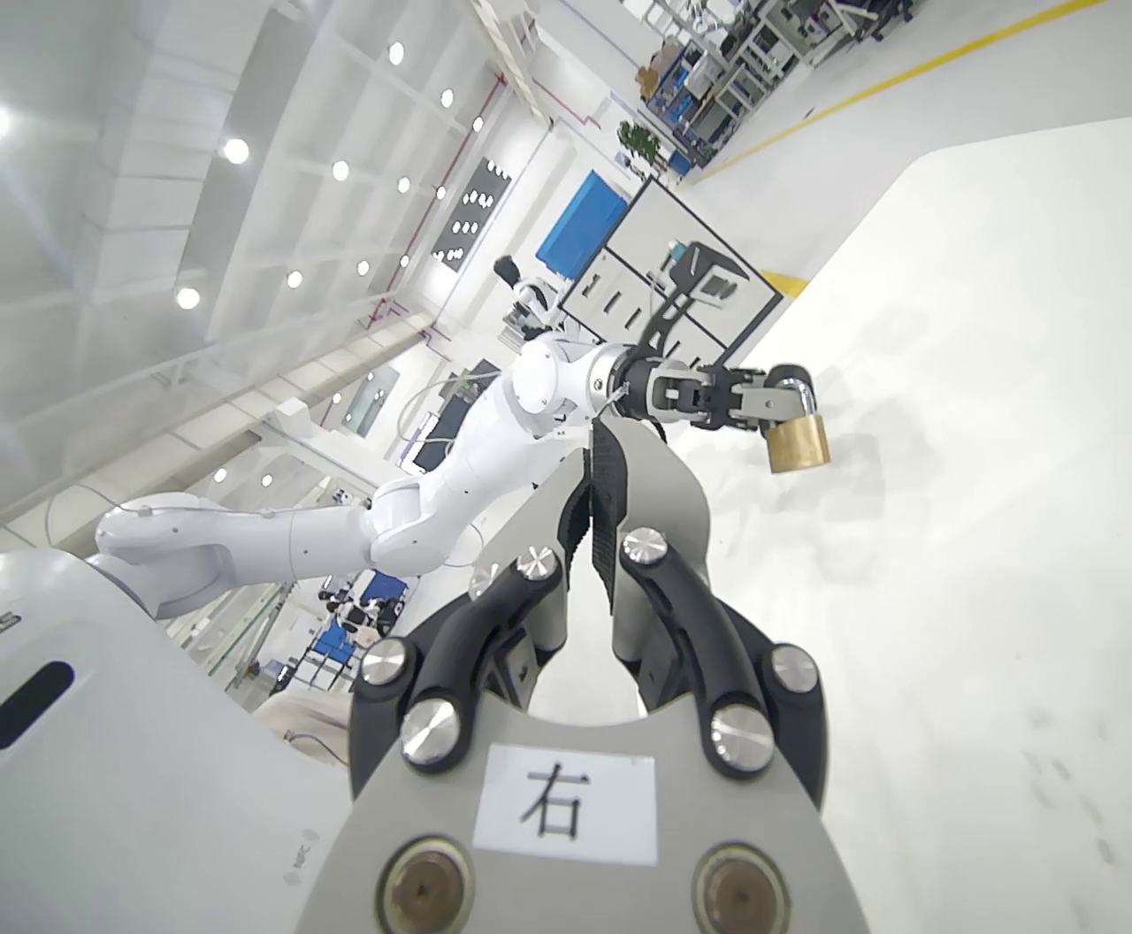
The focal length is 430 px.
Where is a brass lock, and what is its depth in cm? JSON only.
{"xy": [797, 446], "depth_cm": 31.4}
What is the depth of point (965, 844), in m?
0.157
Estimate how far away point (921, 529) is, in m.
0.264
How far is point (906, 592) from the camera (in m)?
0.250
